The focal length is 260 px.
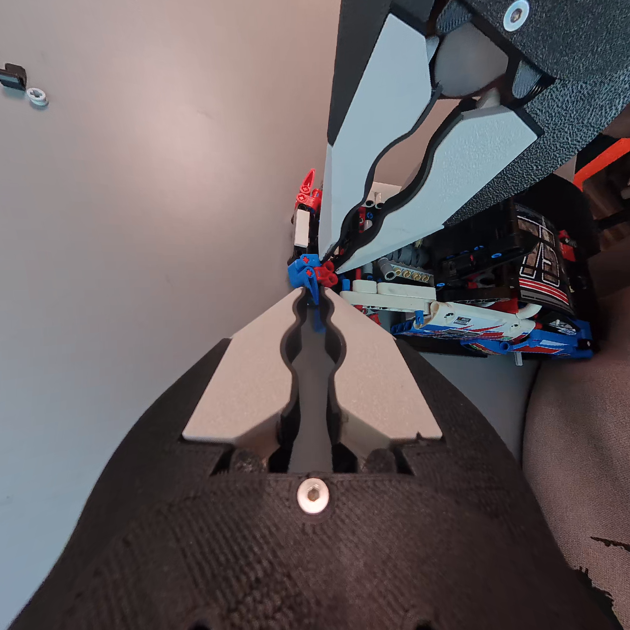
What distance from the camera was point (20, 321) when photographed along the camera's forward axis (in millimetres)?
123

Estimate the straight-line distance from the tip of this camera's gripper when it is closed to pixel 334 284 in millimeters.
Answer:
13

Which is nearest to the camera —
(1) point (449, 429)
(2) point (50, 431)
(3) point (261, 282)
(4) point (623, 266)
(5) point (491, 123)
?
(1) point (449, 429)

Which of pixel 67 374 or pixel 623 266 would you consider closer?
pixel 67 374

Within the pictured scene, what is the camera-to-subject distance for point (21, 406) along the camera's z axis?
117 mm

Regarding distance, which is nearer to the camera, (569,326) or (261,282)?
(261,282)

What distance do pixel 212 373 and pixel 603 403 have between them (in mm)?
267

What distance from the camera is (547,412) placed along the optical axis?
0.223 meters

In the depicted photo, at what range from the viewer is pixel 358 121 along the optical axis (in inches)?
3.98

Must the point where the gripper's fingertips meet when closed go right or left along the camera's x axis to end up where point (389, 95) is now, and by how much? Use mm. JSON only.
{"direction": "right", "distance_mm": 26}

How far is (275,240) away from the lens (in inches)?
7.26

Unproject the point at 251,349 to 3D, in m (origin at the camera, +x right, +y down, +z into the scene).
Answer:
(-0.022, 0.012, 0.091)

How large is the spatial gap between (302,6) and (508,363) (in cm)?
38.7

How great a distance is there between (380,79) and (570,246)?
270 millimetres

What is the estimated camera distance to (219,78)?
19.4 cm

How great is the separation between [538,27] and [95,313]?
0.657ft

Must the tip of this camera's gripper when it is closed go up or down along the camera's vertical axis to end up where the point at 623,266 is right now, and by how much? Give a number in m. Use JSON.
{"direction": "up", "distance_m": 0.032}

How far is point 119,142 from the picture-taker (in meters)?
0.158

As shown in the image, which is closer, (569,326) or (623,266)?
(569,326)

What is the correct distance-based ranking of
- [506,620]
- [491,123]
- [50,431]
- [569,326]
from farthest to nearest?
[569,326] > [50,431] > [491,123] > [506,620]

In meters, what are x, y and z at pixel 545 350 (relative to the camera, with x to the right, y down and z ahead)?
(0.182, 0.028, 0.209)

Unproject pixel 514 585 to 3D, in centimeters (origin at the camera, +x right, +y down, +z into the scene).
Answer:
(3.0, 4.1, 4.0)

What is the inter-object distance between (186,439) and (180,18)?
285 millimetres

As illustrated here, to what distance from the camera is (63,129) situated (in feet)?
0.483

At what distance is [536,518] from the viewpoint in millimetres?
51

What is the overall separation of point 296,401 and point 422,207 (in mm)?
99

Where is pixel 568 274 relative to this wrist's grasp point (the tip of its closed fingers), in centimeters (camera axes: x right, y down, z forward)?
(22.1, -2.1, 7.8)
